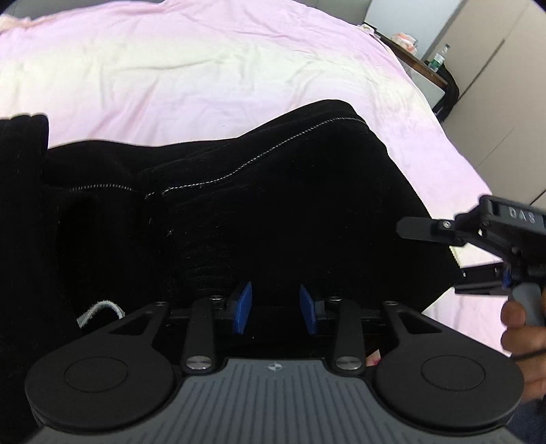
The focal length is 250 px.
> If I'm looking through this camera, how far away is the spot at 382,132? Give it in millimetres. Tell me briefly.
Maybe 427 mm.
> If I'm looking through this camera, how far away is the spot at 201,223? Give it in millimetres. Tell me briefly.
Maybe 169 mm.
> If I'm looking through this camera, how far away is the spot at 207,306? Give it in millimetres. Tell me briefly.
Maybe 97 mm.
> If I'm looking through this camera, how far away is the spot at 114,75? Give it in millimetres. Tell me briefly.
Maybe 271 mm.
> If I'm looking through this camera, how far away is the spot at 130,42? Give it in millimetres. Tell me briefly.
Maybe 324 mm.
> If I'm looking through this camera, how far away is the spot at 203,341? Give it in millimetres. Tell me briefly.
Maybe 72 mm.
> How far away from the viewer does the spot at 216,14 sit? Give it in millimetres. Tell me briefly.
Around 476 mm.
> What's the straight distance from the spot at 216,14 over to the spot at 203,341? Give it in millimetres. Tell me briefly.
733 mm
